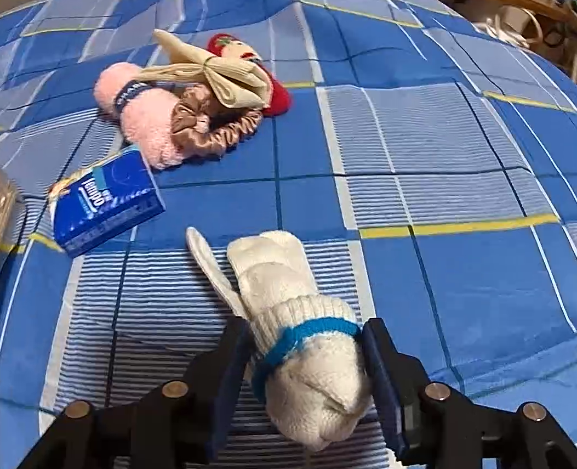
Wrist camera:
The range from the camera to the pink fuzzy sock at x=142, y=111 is 21 centimeters.
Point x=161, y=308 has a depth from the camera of 17 centimeters.
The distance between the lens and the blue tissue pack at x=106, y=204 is 18 centimeters.
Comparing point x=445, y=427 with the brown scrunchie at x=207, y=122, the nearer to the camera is point x=445, y=427.
